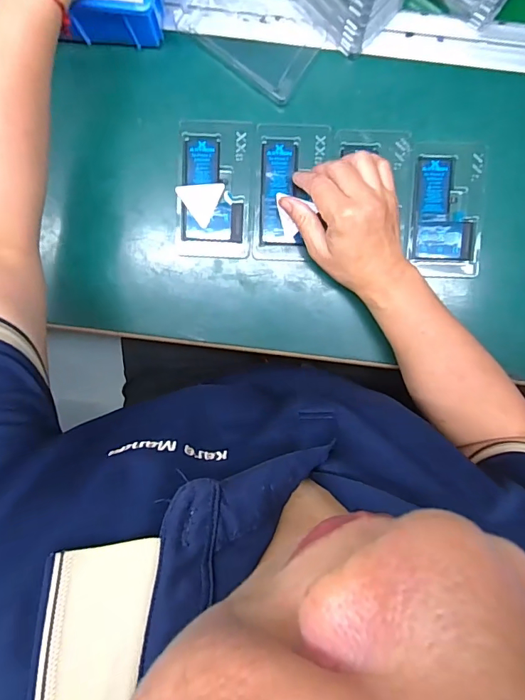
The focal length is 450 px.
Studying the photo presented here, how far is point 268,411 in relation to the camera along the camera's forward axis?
1.057 ft

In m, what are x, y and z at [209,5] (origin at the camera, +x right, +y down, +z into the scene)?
(-0.051, -0.329, 0.425)

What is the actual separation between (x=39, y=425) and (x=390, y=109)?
41.2 cm

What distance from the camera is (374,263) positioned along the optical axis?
388 mm

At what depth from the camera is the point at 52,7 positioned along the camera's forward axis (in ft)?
1.055

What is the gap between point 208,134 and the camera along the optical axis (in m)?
0.431

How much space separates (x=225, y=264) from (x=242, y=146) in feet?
0.373

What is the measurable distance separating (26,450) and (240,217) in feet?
0.958

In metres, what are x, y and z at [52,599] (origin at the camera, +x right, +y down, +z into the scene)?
(-0.086, 0.103, 0.183)

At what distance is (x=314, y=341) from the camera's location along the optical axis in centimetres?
45.9

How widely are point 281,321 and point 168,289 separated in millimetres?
120

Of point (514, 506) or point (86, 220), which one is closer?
point (514, 506)

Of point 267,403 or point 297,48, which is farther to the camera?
point 297,48

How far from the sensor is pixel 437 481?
27.1 cm

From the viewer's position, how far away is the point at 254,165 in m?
0.435

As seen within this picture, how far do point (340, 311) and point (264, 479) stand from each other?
0.841 ft

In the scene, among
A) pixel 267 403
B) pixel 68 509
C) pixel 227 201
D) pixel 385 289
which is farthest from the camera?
pixel 227 201

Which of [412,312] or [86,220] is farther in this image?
[86,220]

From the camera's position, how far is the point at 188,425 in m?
0.291

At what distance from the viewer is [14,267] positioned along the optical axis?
335 millimetres

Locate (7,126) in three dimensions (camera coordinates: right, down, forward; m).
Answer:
(-0.181, -0.158, 0.315)

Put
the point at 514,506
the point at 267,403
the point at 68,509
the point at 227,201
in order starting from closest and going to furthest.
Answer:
the point at 68,509
the point at 514,506
the point at 267,403
the point at 227,201

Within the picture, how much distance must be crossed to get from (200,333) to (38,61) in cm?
25.7
